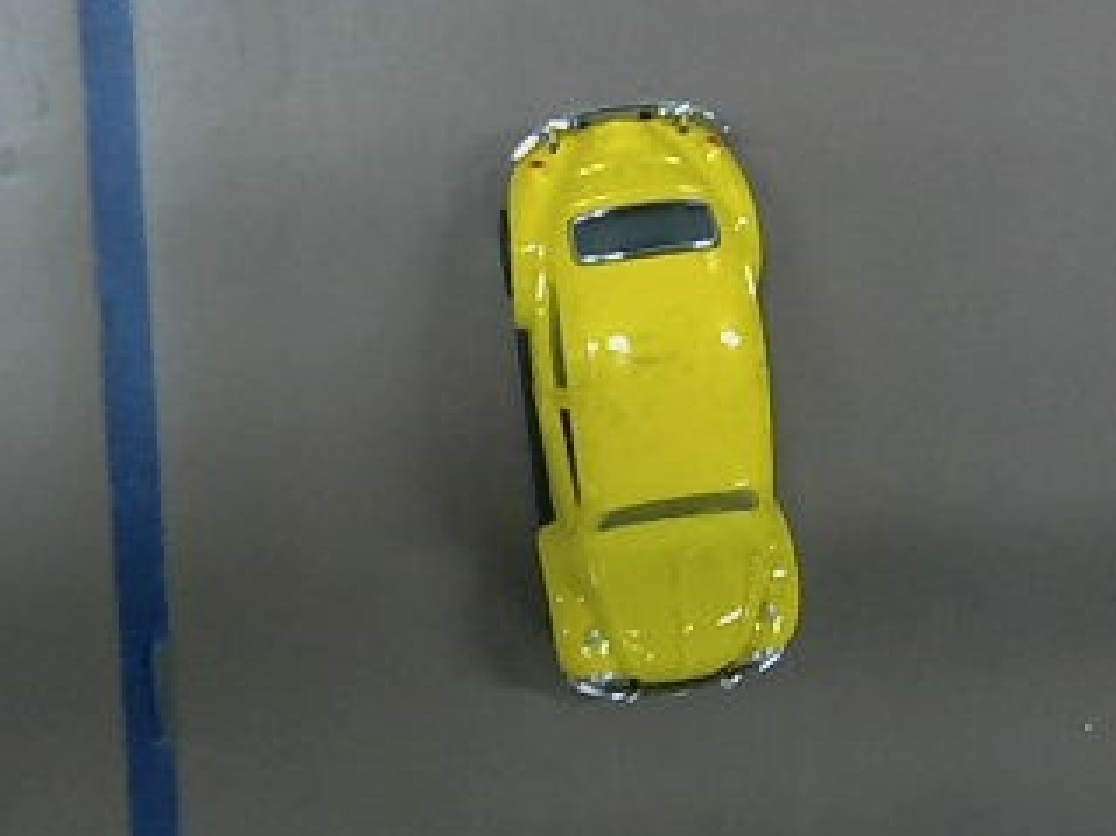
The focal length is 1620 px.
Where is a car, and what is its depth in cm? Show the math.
Location: (631, 225)
Edge pixels: (616, 110), (683, 687)
Size in pixels = √((683 − 616)² + (687 − 110)²) = 581 px
Real size ≈ 10.3 cm
Depth = focal length × real size / size in pixels = 1620 × 10.3 / 581 = 28.7 cm
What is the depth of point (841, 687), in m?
0.313
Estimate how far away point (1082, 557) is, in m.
0.312
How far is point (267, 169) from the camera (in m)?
0.293
